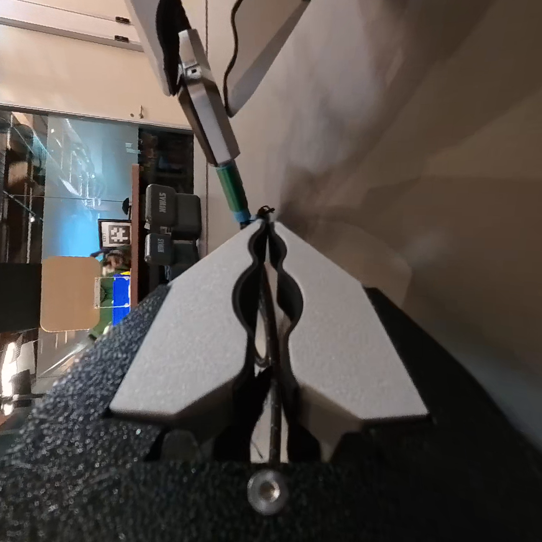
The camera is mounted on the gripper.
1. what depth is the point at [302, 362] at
7.5 centimetres.
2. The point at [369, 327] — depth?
8.4 centimetres.
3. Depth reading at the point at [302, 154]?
19.6 centimetres.
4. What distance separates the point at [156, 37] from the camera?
12.6 centimetres.
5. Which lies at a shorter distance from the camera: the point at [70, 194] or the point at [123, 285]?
The point at [123, 285].
